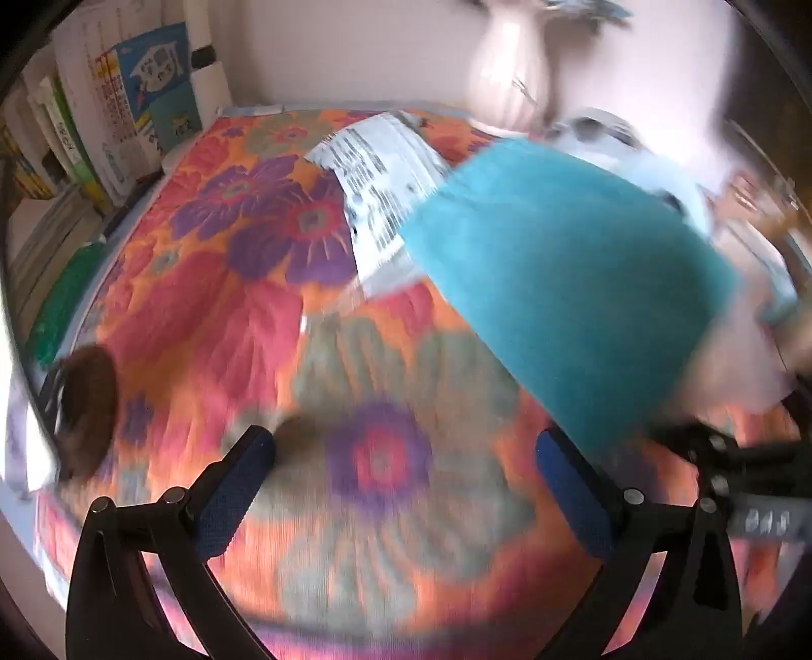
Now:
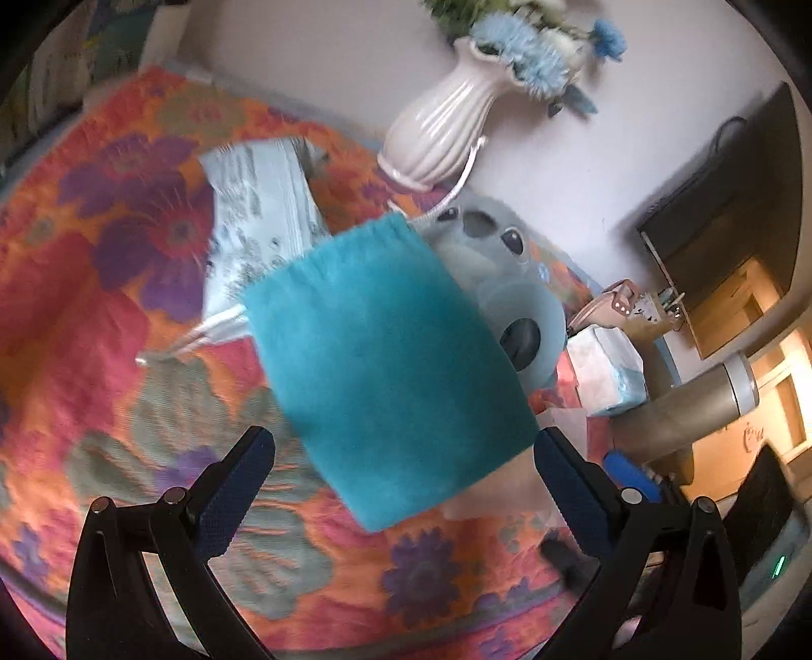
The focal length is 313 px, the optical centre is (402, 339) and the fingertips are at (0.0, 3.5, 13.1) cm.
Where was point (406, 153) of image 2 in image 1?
[492, 107]
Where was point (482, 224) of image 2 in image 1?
[591, 127]
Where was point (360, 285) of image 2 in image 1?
[511, 186]
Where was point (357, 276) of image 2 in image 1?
[504, 180]
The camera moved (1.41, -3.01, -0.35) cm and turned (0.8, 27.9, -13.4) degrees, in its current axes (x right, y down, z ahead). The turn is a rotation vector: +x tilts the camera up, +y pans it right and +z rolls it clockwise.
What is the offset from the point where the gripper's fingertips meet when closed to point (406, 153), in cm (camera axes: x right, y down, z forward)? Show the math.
Same point in image 1: (492, 107)
Lens distortion: too large to triangulate
Depth by eye ~ 26.9 cm
Right of the camera ~ 0.5 cm
Down from the camera ~ -18.4 cm
Offset = (right, down, depth) - fingertips = (0.5, -18.4, 26.9) - (0.0, 3.5, 13.1) = (0.5, -21.9, 13.8) cm
Between the fingers? no
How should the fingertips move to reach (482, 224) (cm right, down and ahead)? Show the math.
Same point in image 1: (591, 127)
Lens distortion: too large to triangulate
Depth by eye ~ 17.2 cm
Right of the camera ~ 4.8 cm
Down from the camera ~ -6.8 cm
Offset = (right, down, depth) - fingertips = (4.8, -6.8, 17.2) - (0.0, 3.5, 13.1) = (4.8, -10.3, 4.1) cm
Between the fingers? no
